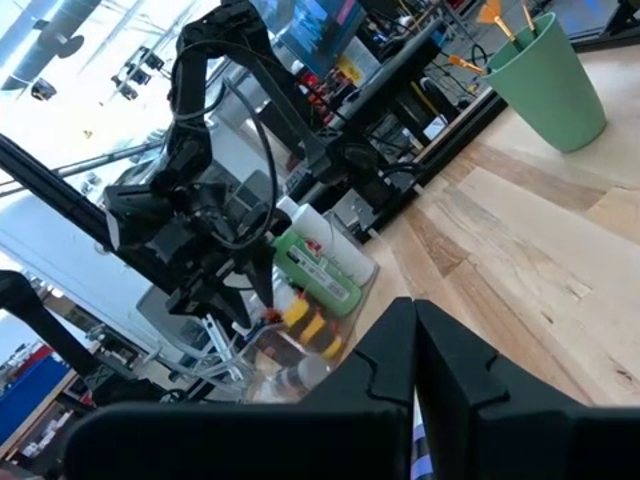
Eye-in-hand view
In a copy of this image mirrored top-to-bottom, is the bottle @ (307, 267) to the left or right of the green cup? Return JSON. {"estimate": "left"}
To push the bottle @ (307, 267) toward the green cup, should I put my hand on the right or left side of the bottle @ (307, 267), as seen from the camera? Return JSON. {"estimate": "left"}
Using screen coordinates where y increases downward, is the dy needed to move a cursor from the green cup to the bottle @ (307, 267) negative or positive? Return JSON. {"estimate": "positive"}
